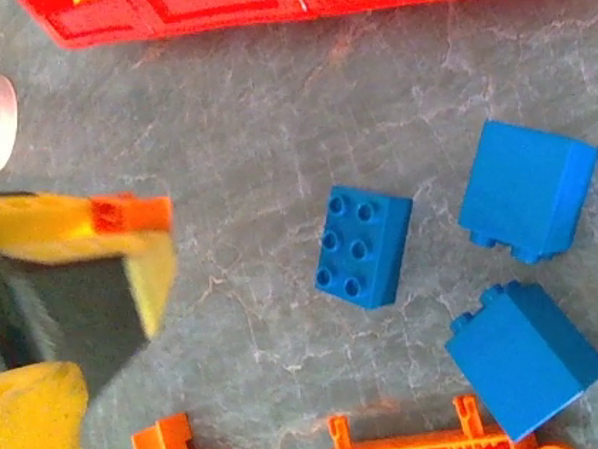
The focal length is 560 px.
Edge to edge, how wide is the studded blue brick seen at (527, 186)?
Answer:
4.0 centimetres or so.
